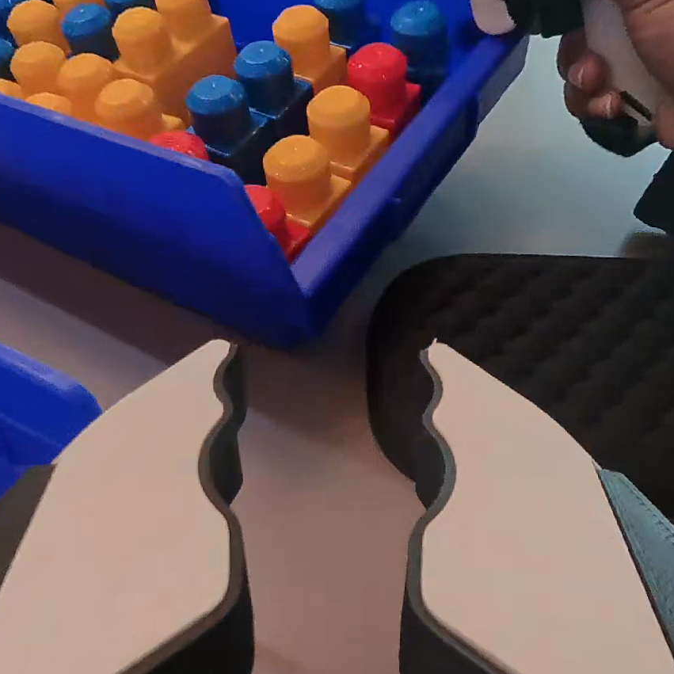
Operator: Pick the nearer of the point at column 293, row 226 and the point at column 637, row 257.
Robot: point at column 293, row 226
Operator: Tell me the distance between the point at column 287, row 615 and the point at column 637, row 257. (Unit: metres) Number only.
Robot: 0.25
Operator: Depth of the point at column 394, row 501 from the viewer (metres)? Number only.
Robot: 0.24
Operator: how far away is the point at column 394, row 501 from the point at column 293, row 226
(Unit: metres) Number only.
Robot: 0.12
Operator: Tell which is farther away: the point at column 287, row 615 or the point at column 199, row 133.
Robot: point at column 199, row 133
